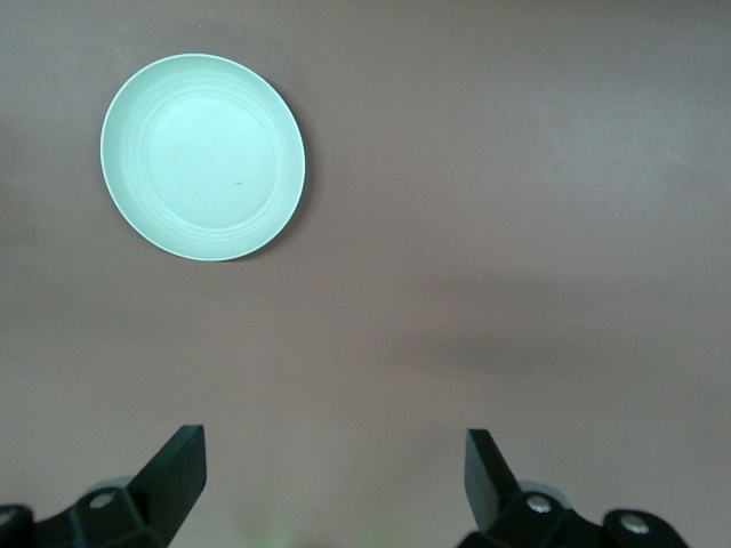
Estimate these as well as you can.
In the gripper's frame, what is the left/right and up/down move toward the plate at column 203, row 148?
17.7 cm to the left, 16.5 cm up
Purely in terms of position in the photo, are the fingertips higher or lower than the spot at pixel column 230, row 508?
Higher
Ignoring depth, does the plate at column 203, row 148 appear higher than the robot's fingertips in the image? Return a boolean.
True
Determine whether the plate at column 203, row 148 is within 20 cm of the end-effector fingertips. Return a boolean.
False
